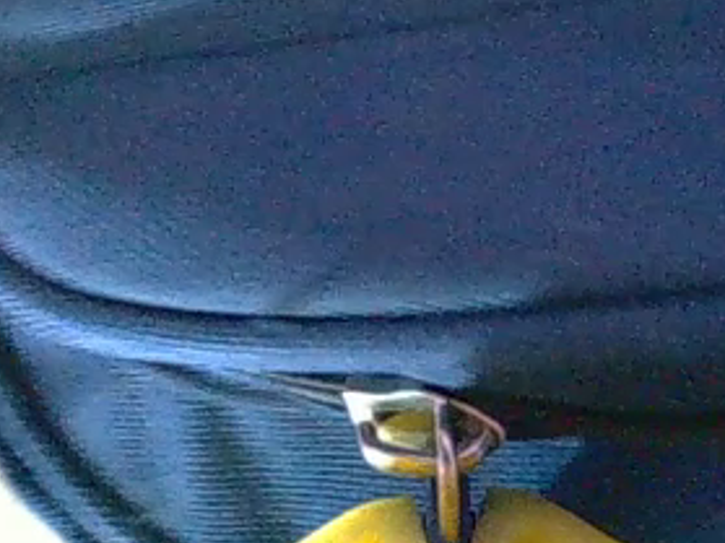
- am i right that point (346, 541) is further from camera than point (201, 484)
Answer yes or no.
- No
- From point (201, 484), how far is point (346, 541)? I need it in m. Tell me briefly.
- About 0.059 m apart.
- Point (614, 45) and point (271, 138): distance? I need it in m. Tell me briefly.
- 0.040 m
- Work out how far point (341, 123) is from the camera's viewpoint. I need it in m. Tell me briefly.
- Its depth is about 0.114 m.
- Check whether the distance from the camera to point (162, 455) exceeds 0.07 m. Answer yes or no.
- Yes
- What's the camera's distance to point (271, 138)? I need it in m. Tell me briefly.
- It's 0.117 m away.
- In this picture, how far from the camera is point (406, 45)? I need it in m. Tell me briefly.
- Estimated at 0.112 m.
